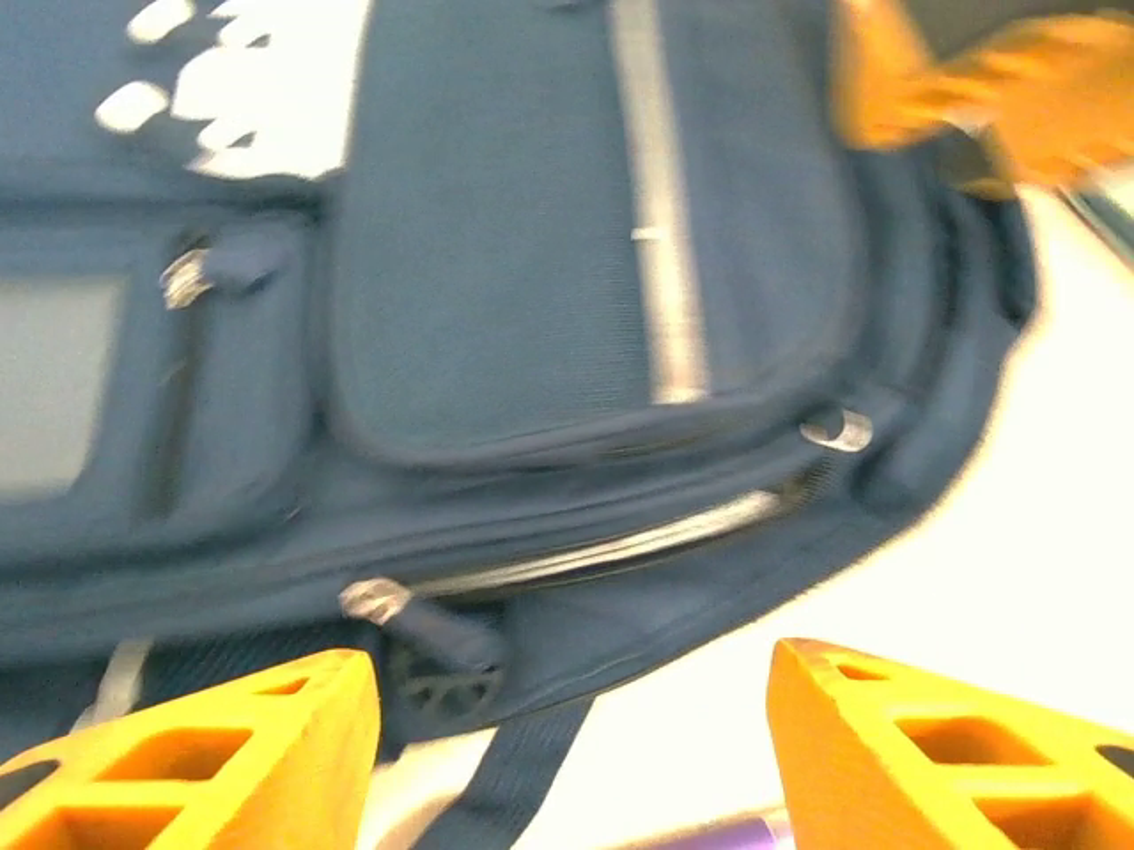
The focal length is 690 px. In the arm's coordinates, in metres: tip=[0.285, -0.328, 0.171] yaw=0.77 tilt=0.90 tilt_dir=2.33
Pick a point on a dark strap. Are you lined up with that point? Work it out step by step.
Dark strap: at (516, 780)
Going straight down, the gripper lands at: (557, 717)
Error right in the picture: about -0.013 m
Error up in the picture: about -0.018 m
Picture right, in the arm's axes = (cos(yaw), sin(yaw)) = (cos(0.77), sin(0.77)) = (0.718, 0.696)
Picture up, in the arm's axes = (-sin(yaw), cos(yaw)) = (-0.696, 0.718)
Move = error right * picture right + error up * picture up = -0.013 * (0.718, 0.696) + (-0.018) * (-0.696, 0.718) = (0.003, -0.022) m
Target = tip + move = (0.285, -0.328) + (0.003, -0.022) = (0.288, -0.350) m
Distance to move = sqrt(0.003^2 + (-0.022)^2) = 0.022 m
Lined up (within 0.02 m)? 0.022 >= 0.02, so no
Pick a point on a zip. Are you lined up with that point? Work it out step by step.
Zip: at (603, 551)
Going straight down, the gripper lands at: (557, 717)
Error right in the picture: about 0.012 m
Error up in the picture: about 0.041 m
Picture right, in the arm's axes = (cos(yaw), sin(yaw)) = (cos(0.77), sin(0.77)) = (0.718, 0.696)
Picture up, in the arm's axes = (-sin(yaw), cos(yaw)) = (-0.696, 0.718)
Move = error right * picture right + error up * picture up = 0.012 * (0.718, 0.696) + 0.041 * (-0.696, 0.718) = (-0.020, 0.038) m
Target = tip + move = (0.285, -0.328) + (-0.020, 0.038) = (0.265, -0.290) m
Distance to move = sqrt((-0.020)^2 + 0.038^2) = 0.043 m
Lined up (within 0.02 m)? 0.043 >= 0.02, so no
